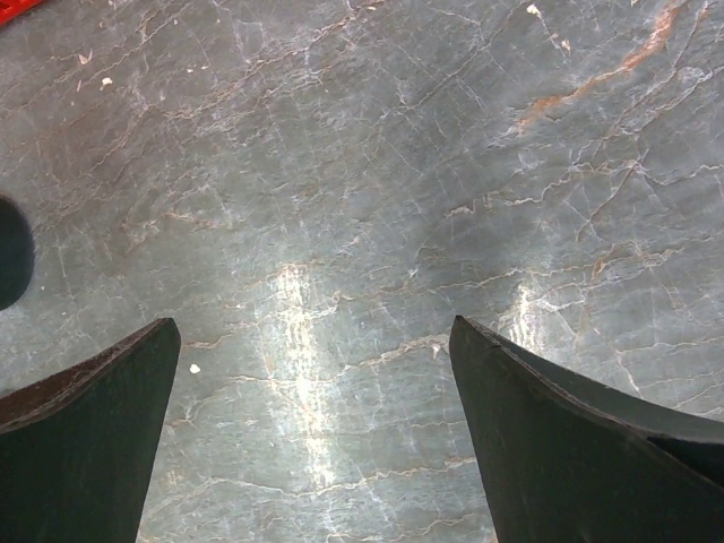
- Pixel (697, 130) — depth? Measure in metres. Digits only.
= 0.249
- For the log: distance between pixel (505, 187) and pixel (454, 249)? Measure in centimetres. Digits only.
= 4.2
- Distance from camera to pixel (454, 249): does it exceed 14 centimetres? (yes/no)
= Yes
